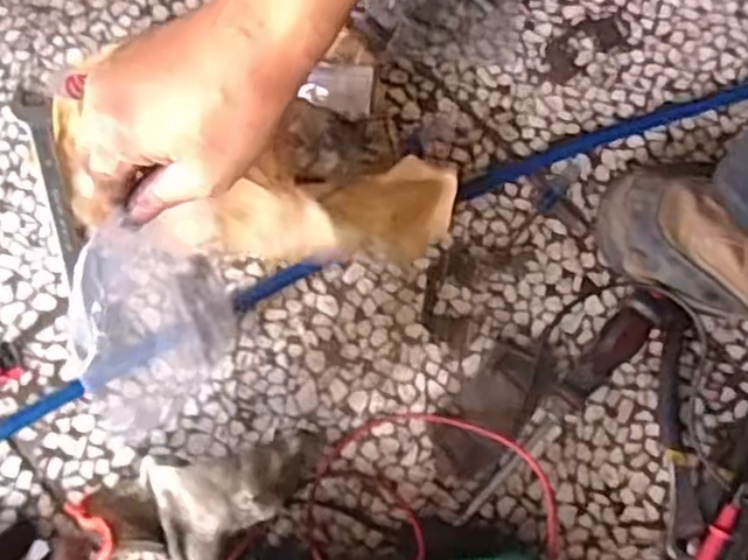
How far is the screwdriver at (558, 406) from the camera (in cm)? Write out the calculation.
Edge pixels: (659, 291), (467, 519)
True span parallel to the image plane: about 19.6 cm
Apparent span = sqrt((659 - 467)^2 + (519 - 291)^2) = 298 px
Focal length: about 820 px
Distance from the camera = focal length * true span / apparent span = 820 * 19.6 / 298 = 53.9 cm
